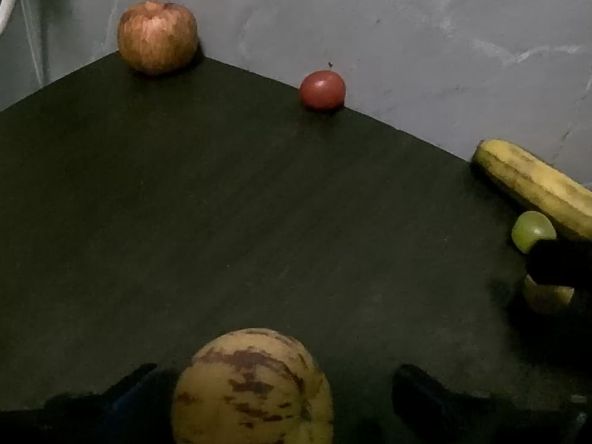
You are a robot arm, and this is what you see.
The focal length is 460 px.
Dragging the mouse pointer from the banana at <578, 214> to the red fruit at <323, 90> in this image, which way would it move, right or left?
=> left
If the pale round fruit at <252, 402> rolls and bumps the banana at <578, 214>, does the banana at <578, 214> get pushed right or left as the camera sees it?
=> right
